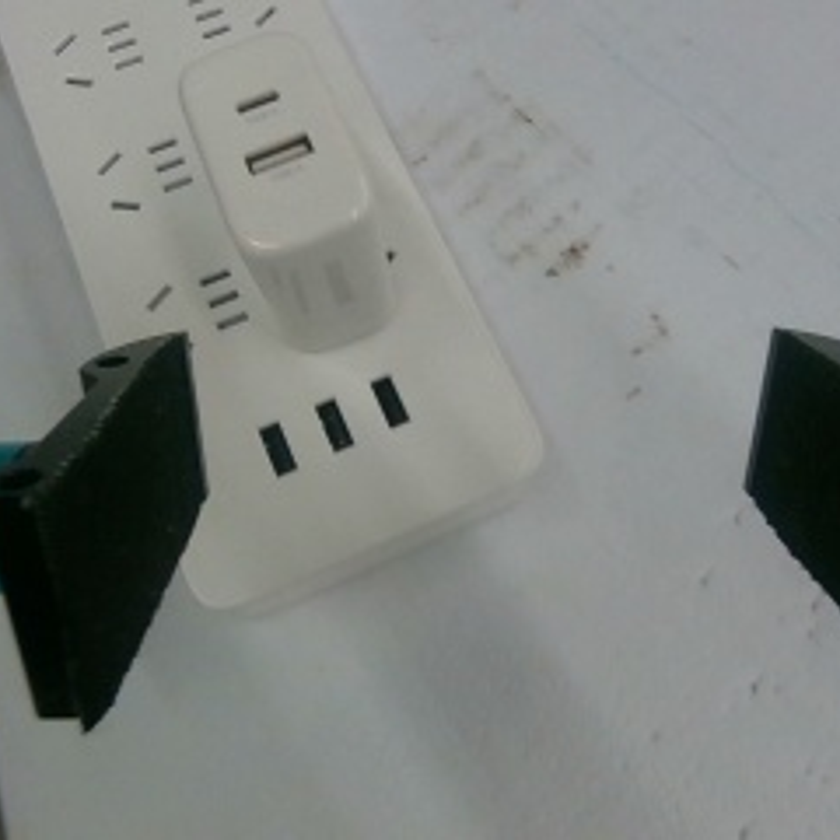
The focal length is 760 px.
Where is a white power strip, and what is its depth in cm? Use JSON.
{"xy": [372, 435], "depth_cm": 17.5}
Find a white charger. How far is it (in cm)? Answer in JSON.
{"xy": [285, 166], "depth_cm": 14.1}
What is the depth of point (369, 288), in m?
0.16
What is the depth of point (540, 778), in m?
0.18
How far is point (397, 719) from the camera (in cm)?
18.5
